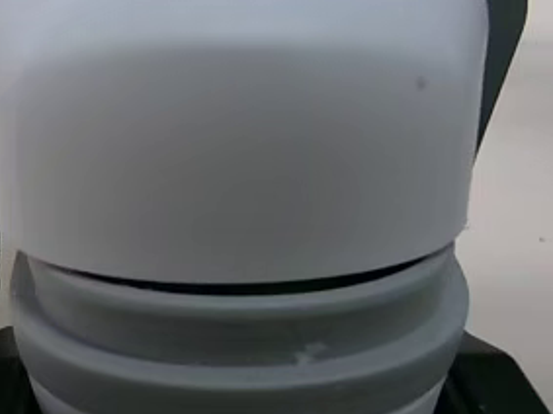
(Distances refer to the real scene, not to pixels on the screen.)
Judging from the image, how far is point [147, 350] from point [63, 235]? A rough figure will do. 0.01 metres
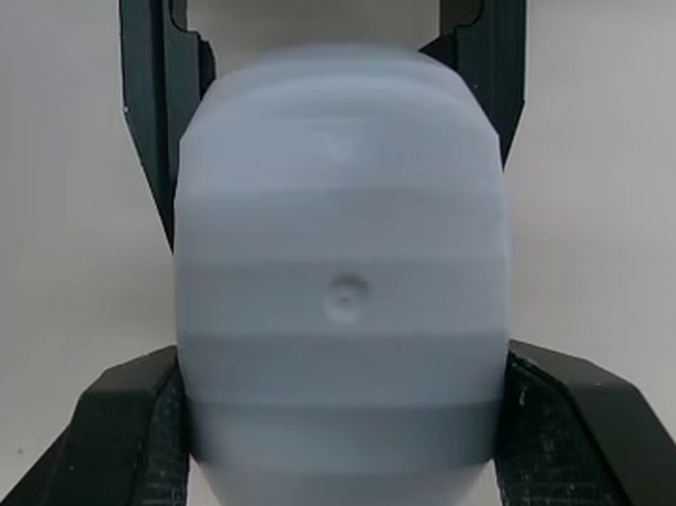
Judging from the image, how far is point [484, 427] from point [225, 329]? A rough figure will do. 0.03 metres
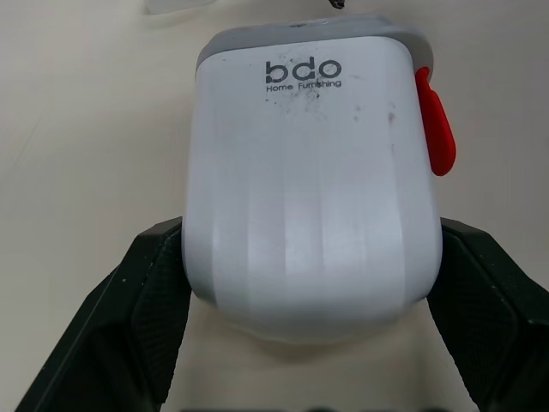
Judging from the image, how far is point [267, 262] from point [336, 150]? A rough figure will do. 0.03 metres
